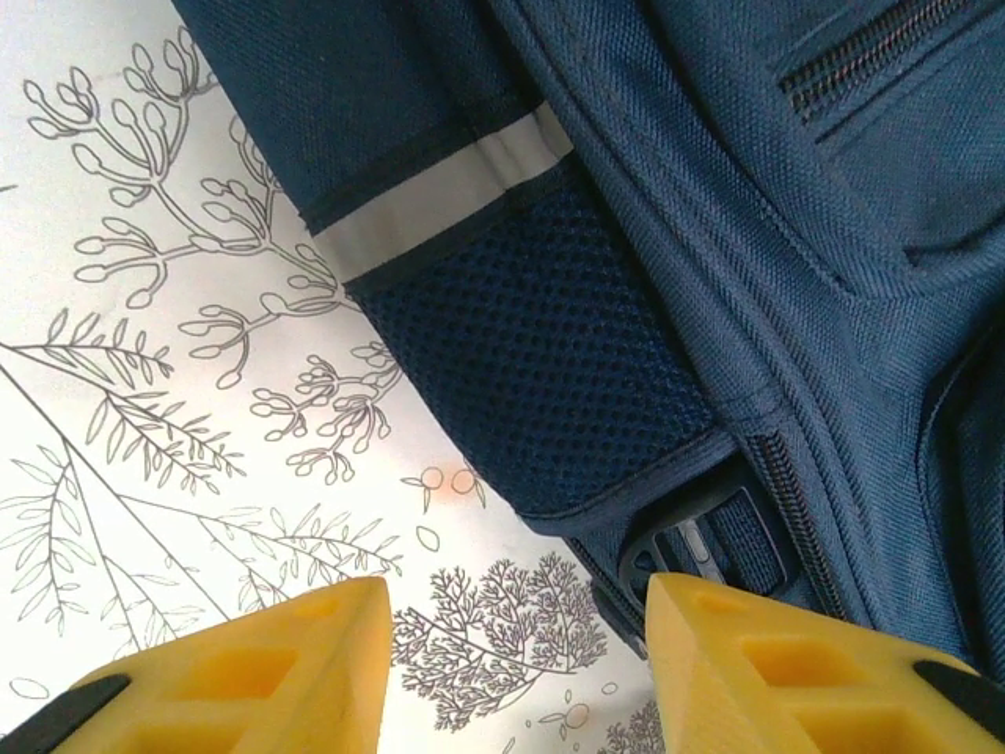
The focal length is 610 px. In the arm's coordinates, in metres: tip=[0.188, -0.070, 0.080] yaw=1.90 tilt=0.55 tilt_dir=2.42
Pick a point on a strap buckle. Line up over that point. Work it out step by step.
Strap buckle: at (691, 542)
Where the gripper would land: (387, 471)
Error right in the picture ≈ 0.051 m
Error up in the picture ≈ -0.010 m
Picture right, in the arm's axes = (cos(yaw), sin(yaw)) = (cos(1.90), sin(1.90)) = (-0.323, 0.946)
Picture up, in the arm's axes = (-sin(yaw), cos(yaw)) = (-0.946, -0.323)
Move = error right × picture right + error up × picture up = 0.051 × (-0.323, 0.946) + (-0.010) × (-0.946, -0.323) = (-0.007, 0.051) m
Goal = tip + move = (0.188, -0.070) + (-0.007, 0.051) = (0.181, -0.019) m
Distance to move = √((-0.007)² + 0.051²) = 0.051 m
Lined up before moving (within 0.02 m)? 0.051 ≥ 0.02, so no
